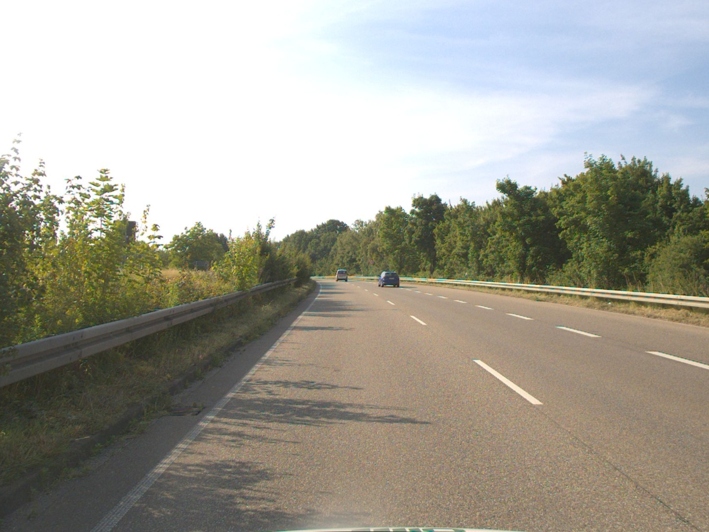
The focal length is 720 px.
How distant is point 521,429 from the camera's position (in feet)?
23.0

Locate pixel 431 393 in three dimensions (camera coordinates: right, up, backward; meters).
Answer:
(0.98, -1.56, -9.12)

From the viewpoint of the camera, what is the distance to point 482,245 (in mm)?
62393

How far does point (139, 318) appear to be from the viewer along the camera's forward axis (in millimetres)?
10426

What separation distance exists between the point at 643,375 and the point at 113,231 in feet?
26.1

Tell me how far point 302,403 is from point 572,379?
4.22 m

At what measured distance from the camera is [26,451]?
538cm

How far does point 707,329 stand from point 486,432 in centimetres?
1504

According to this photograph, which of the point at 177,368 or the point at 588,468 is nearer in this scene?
the point at 588,468

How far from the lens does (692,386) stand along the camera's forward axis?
9746 mm

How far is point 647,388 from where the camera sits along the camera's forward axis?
9.59 m

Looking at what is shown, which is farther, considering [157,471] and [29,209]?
[157,471]

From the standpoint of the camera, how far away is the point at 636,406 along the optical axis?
27.1ft

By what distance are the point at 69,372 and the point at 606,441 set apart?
18.5 ft

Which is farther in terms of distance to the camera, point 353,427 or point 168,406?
point 168,406

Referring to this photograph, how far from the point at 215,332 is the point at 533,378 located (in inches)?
280

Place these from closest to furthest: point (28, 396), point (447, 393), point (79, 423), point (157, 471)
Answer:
point (157, 471), point (79, 423), point (28, 396), point (447, 393)

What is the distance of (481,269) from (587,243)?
27.8 metres

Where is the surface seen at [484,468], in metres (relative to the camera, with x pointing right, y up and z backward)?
(1.03, -1.53, -5.67)

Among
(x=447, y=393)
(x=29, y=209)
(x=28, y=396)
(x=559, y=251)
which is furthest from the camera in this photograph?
(x=559, y=251)

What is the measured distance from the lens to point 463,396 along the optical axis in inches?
349

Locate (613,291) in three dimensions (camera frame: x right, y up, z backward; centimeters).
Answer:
(1228, -115, -3363)

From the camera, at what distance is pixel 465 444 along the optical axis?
648cm
